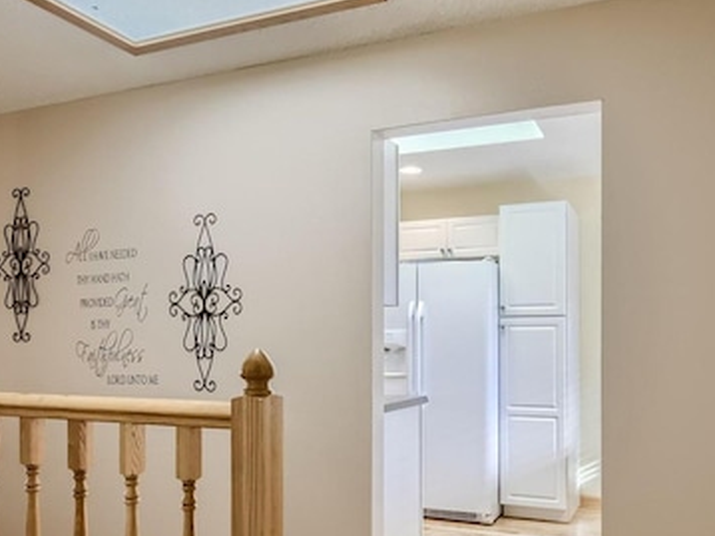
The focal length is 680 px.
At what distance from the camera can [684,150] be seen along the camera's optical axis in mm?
2262

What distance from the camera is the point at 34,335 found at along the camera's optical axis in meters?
3.62

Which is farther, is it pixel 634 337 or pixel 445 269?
pixel 445 269

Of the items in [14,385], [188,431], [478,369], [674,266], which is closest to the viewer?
[188,431]

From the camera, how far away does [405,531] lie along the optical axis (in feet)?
10.4

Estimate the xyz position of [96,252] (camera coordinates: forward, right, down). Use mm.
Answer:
(3469, -1259, -62)

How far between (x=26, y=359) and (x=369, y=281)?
1.98 metres

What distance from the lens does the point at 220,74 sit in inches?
127

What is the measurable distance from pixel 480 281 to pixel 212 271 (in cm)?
206

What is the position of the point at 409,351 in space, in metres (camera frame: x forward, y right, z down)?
(4.64, 0.36, 0.59)

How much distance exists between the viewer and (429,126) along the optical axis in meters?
2.76

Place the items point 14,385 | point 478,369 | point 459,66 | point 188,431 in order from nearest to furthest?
1. point 188,431
2. point 459,66
3. point 14,385
4. point 478,369

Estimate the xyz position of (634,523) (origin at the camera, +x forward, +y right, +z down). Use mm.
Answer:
(2206, 965, 887)

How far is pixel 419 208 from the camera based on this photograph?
559 cm

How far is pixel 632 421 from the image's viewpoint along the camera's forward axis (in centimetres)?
225

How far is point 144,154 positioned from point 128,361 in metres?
0.98

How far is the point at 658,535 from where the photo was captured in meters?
2.16

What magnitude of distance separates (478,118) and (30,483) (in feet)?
6.35

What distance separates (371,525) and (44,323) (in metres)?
2.02

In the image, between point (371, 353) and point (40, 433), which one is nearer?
point (40, 433)

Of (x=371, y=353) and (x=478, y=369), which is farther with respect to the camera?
(x=478, y=369)

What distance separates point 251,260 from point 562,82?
1.47 metres

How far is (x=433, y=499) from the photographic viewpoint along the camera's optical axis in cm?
449
